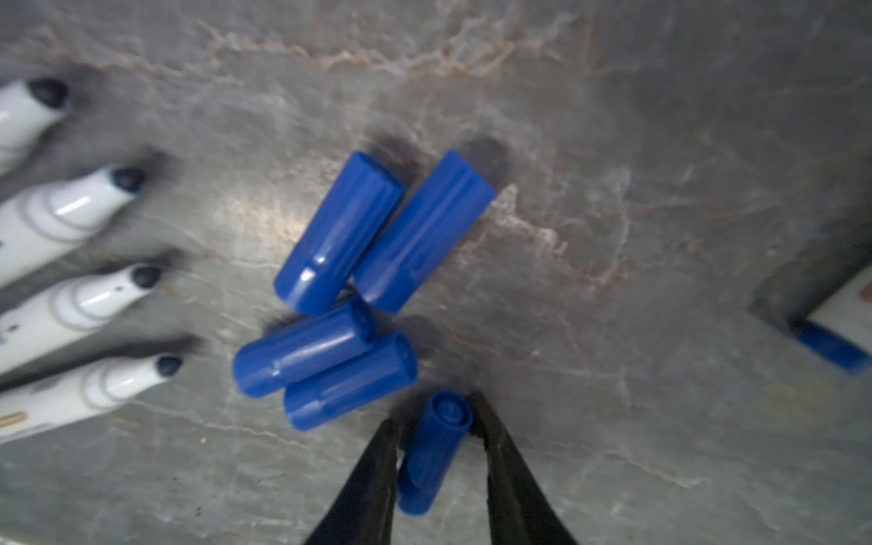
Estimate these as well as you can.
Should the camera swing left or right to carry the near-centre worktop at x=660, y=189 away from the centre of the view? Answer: Left.
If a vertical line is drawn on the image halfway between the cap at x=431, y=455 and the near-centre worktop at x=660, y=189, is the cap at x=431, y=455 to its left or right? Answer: Left.
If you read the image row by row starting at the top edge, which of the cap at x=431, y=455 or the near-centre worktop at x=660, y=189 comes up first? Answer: The near-centre worktop.
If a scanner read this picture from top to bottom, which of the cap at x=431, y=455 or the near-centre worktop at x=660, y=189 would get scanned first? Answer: The near-centre worktop.
